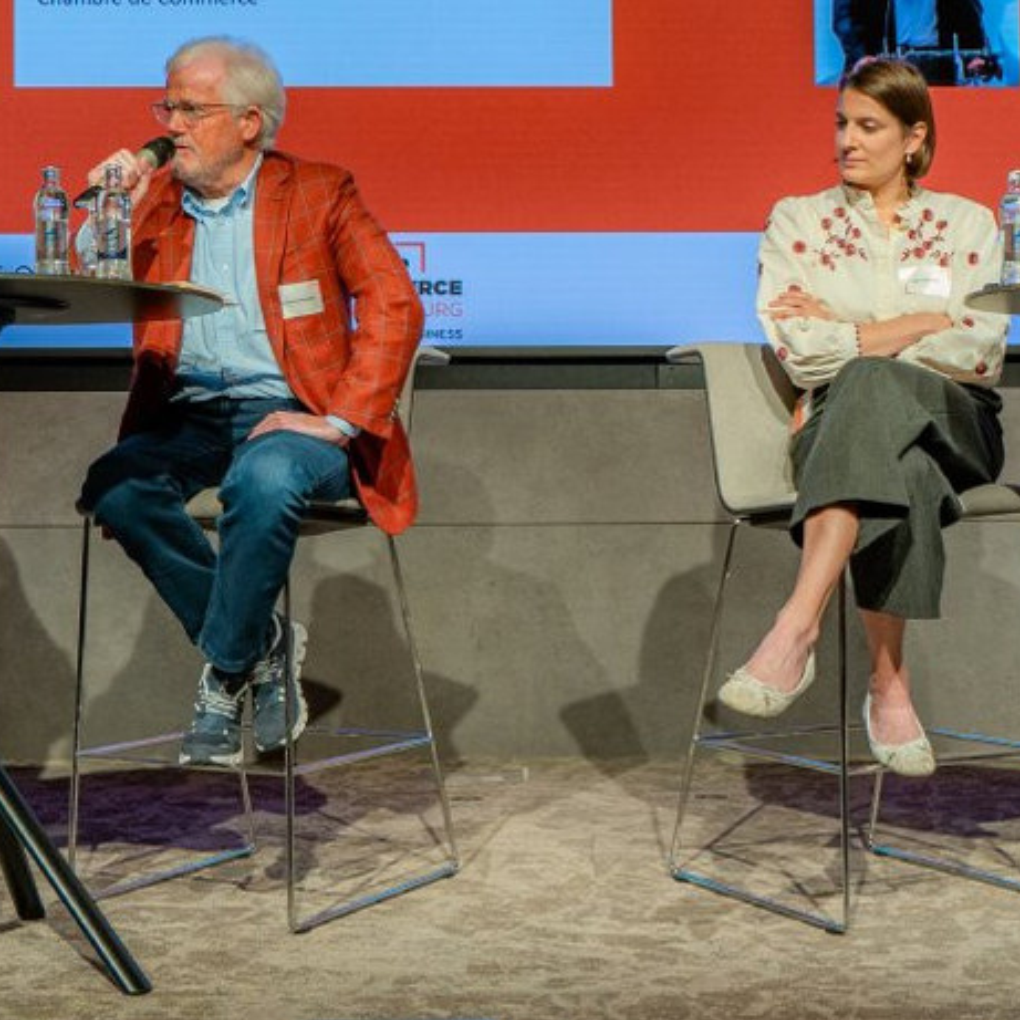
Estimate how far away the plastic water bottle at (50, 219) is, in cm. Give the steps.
Edge pixels: (51, 165), (53, 274)
True size ≈ 16.2 cm
Size in the image = √((53 − 51)² + (274 − 165)²) = 109 px
Focal length ≈ 1940 px
Depth = focal length × true size ÷ size in the image = 1940 × 16.2 ÷ 109 = 288.3 cm
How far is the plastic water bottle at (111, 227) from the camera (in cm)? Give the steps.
Edge pixels: (115, 160), (112, 277)
True size ≈ 18.1 cm
Size in the image = √((115 − 112)² + (277 − 160)²) = 117 px
Depth = focal length × true size ÷ size in the image = 1940 × 18.1 ÷ 117 = 300.1 cm
